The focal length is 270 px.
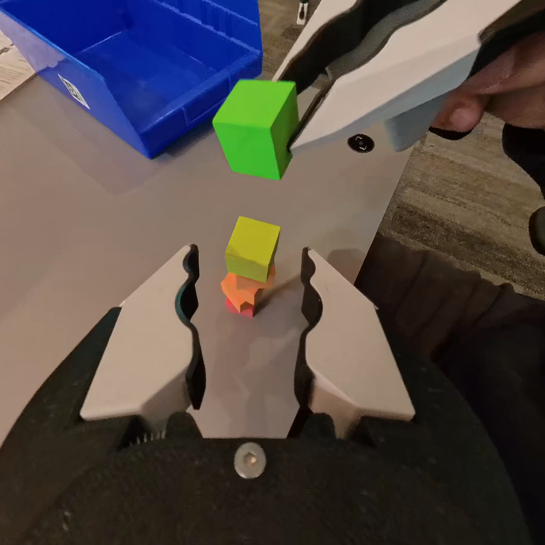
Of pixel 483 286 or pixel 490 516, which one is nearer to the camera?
pixel 490 516

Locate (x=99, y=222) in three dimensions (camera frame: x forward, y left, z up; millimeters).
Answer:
(291, 197, 56)

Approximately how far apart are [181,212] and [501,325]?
0.365 m

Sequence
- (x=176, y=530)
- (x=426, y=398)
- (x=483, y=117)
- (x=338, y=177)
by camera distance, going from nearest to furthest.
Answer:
(x=176, y=530) < (x=426, y=398) < (x=338, y=177) < (x=483, y=117)

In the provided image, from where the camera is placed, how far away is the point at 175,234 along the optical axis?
29.1 centimetres

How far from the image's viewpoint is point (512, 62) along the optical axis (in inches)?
4.54

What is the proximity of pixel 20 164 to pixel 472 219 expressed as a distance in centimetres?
140.9

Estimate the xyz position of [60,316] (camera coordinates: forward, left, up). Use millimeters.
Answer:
(244, 206, -42)

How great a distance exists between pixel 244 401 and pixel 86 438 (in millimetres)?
190

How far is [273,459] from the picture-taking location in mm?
50

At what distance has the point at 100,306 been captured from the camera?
0.826 feet

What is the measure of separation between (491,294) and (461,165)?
4.031 feet

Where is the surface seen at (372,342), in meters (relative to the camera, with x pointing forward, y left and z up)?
(0.082, -0.029, -0.021)

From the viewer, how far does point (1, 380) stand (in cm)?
21.7

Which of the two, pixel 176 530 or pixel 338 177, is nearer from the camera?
pixel 176 530

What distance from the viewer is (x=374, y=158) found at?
358 millimetres

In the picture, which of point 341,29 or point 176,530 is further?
point 341,29

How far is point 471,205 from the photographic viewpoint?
1193mm

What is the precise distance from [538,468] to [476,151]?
60.14 inches

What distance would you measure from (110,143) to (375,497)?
0.428 meters

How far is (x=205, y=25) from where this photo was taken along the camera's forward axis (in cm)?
37.1

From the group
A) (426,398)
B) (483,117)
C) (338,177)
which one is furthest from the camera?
(483,117)

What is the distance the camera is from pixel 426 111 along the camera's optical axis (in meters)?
0.127
